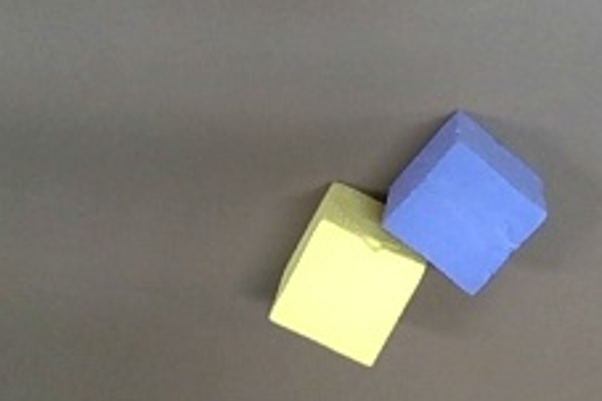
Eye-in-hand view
In this image, is the yellow block at pixel (348, 282) narrower than 5 inches? Answer yes or no. Answer: Yes.
